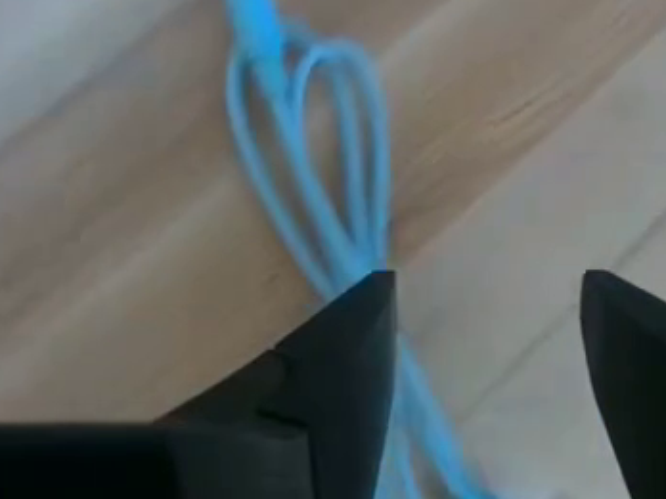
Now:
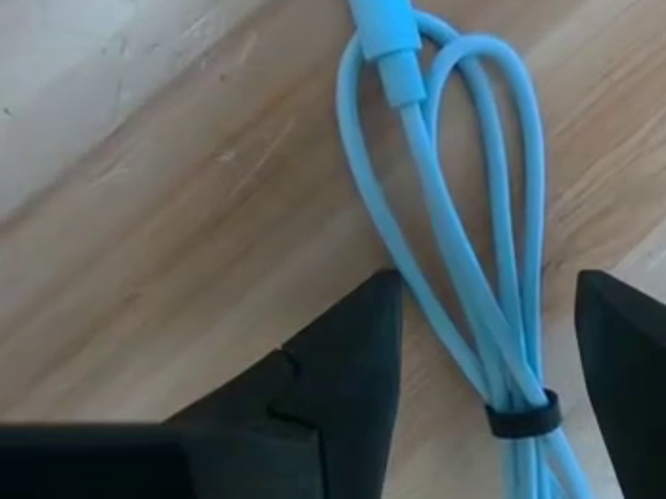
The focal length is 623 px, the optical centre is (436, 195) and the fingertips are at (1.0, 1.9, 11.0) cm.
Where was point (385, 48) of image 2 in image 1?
[259, 54]
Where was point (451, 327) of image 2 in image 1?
[312, 262]
